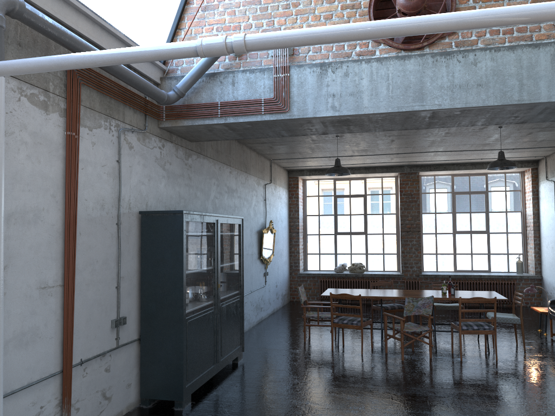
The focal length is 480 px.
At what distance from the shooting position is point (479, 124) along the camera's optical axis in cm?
633

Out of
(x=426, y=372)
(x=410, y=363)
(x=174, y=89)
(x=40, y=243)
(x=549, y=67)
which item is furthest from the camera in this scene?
(x=410, y=363)

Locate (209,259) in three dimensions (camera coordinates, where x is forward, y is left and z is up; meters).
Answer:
(6.48, 0.92, -0.70)

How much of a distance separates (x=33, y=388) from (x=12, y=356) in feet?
1.32

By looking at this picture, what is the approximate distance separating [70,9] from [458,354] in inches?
289

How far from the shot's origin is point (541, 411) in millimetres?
5359

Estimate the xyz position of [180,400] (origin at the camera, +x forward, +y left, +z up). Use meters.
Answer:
(5.50, 1.11, -2.20)

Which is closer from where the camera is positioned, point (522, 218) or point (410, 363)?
point (410, 363)

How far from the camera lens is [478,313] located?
38.7 feet

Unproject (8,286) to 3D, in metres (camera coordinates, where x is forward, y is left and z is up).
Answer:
(3.80, 2.13, -0.62)

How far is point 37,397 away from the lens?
409 cm

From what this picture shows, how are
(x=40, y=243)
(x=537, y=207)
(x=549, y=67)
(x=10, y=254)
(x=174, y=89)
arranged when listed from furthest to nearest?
(x=537, y=207) > (x=174, y=89) > (x=549, y=67) > (x=40, y=243) > (x=10, y=254)

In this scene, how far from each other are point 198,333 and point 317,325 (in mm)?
3371

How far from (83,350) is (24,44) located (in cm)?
285

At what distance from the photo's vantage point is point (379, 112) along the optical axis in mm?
5675

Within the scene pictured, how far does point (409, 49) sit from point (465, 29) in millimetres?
3411

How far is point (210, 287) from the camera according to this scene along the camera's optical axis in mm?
6475

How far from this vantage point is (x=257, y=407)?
220 inches

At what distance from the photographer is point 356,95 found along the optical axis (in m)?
5.74

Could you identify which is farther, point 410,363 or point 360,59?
point 410,363

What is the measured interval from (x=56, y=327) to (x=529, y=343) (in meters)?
7.88

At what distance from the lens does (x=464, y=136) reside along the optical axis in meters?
9.55
